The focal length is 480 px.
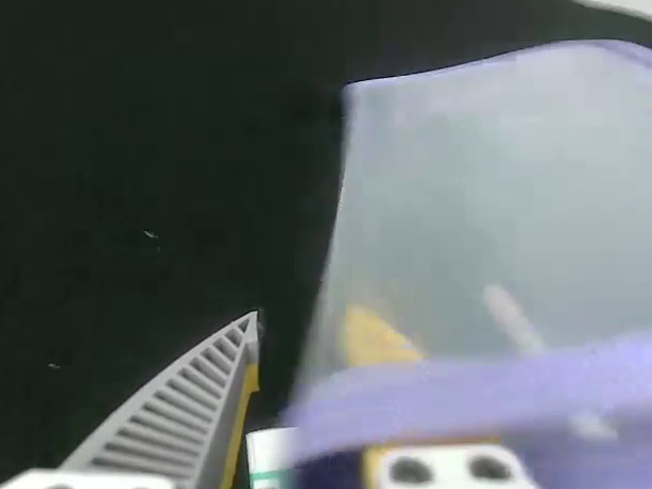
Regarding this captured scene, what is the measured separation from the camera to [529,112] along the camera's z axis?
278 mm

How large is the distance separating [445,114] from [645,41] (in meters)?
0.207

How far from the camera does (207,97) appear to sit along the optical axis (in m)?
0.243

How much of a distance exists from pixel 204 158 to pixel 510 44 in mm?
220

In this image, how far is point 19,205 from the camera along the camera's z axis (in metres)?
0.197

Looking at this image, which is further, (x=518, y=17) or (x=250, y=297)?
(x=518, y=17)

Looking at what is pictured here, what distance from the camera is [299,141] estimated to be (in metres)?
0.246

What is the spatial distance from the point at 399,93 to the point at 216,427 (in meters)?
0.227

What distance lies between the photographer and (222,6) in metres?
0.273

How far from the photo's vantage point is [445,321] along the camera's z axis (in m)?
0.214

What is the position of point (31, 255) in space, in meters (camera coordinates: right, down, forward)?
(-0.116, 0.004, 0.189)

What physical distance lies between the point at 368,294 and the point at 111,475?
147 millimetres

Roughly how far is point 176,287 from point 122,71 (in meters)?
0.117

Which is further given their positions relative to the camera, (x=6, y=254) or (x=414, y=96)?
(x=414, y=96)

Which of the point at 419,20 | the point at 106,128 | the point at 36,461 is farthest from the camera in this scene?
the point at 419,20

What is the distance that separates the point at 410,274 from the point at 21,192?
0.169m

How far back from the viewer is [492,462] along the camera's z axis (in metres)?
0.077

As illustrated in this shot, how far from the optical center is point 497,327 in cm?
21.9

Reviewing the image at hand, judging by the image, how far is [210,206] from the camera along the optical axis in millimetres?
217

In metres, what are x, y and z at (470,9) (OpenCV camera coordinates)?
(0.096, -0.157, 0.326)

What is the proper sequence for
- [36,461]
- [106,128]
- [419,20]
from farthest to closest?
[419,20]
[106,128]
[36,461]

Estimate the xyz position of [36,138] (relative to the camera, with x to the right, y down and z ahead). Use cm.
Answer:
(-12.7, -4.7, 21.1)

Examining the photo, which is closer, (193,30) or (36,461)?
(36,461)
